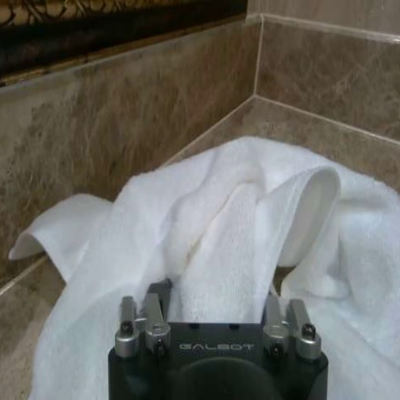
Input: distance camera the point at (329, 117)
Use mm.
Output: 503 mm
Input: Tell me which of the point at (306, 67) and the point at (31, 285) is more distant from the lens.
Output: The point at (306, 67)
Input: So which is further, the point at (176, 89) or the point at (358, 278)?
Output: The point at (176, 89)
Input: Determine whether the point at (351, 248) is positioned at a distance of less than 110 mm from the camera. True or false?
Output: False
